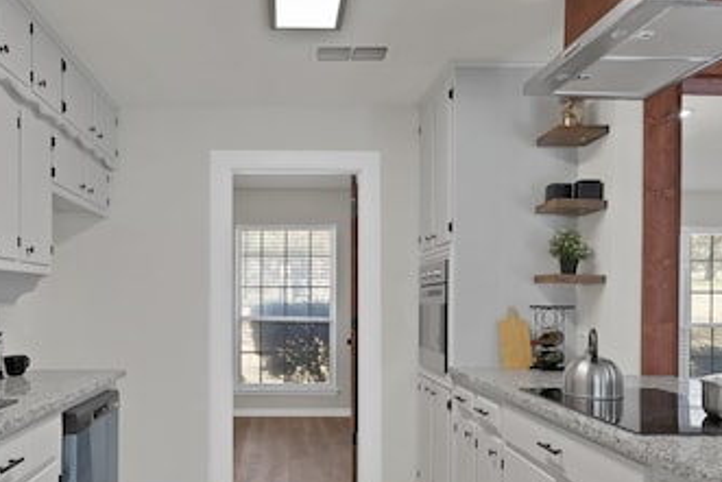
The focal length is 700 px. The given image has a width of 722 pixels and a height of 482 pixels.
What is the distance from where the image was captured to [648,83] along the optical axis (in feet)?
8.32

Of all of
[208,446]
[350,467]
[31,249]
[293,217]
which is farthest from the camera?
[293,217]

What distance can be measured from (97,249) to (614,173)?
9.98ft

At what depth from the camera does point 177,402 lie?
171 inches

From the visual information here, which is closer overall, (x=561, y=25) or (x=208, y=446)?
(x=561, y=25)

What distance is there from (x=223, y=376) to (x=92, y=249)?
1178 millimetres

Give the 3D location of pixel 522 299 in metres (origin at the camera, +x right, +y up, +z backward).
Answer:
(0.87, -0.34, -3.94)

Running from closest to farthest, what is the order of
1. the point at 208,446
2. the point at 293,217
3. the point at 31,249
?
the point at 31,249 → the point at 208,446 → the point at 293,217

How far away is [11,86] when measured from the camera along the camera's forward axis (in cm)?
273

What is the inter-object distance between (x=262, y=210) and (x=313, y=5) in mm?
4747

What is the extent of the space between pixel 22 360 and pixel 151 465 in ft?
5.37

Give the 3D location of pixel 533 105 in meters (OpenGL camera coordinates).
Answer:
(0.92, 0.72, -4.04)

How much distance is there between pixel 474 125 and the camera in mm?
3984

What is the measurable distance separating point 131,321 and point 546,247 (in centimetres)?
256

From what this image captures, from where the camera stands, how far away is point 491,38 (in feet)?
11.8

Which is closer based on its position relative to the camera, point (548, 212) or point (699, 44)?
point (699, 44)

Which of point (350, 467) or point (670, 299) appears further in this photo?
point (350, 467)

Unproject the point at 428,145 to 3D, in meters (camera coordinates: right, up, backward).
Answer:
(0.39, 0.57, -4.42)

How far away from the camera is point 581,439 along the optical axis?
2107mm

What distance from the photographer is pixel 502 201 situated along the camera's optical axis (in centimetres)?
396

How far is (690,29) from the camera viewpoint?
213 centimetres

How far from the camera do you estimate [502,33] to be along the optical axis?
3556mm

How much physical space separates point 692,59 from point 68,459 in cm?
249
